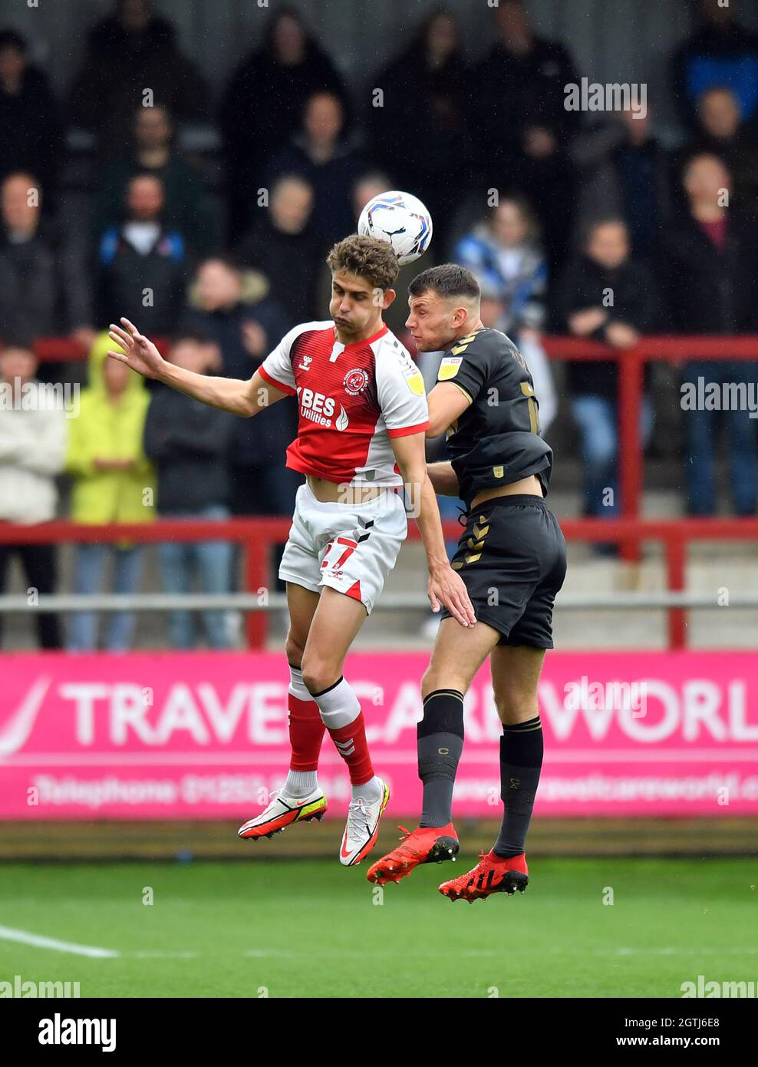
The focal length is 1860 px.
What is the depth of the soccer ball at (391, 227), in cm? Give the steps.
Endpoints: (367, 203), (428, 249)
Real size: about 25.4 cm
Size in pixels = sqrt((428 - 367)^2 + (249 - 203)^2) = 76 px
Distance = focal length * real size / size in pixels = 1860 * 25.4 / 76 = 621.6 cm
